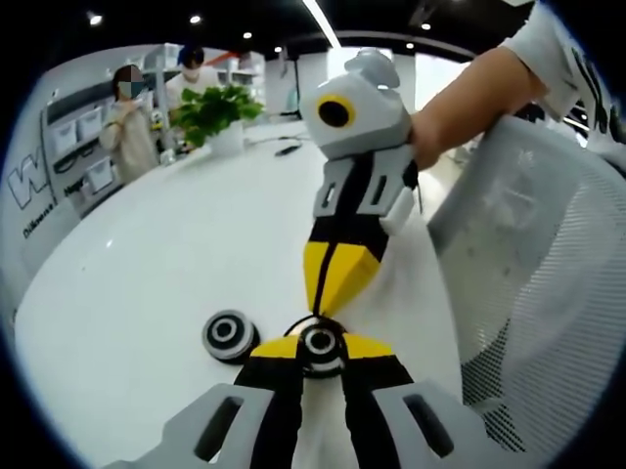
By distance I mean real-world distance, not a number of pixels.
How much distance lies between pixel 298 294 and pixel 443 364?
138 millimetres

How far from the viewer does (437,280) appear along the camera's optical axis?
7.12 inches

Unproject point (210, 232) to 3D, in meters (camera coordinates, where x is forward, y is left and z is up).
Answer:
(0.272, 0.156, 0.012)

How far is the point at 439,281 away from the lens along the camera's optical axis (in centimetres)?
17.9

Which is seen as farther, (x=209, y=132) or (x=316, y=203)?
(x=209, y=132)

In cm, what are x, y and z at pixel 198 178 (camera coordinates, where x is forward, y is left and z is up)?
(50.4, 34.5, 17.8)

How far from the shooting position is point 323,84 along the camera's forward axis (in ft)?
0.386

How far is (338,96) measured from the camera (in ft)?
0.380

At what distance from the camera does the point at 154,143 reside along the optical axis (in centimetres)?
172.5

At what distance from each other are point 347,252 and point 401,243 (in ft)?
0.434

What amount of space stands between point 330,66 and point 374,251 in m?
4.990

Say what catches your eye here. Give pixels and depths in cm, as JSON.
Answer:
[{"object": "small metal wheel", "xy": [320, 342], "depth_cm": 12.4}]

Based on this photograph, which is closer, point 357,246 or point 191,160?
point 357,246

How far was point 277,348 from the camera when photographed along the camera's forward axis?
0.296 ft

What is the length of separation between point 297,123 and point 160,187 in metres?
1.197

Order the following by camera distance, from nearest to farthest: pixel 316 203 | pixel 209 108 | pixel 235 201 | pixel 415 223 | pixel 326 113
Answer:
pixel 326 113, pixel 316 203, pixel 415 223, pixel 235 201, pixel 209 108

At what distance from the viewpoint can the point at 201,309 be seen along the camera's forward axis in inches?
6.59

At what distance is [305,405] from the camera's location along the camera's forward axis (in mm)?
104
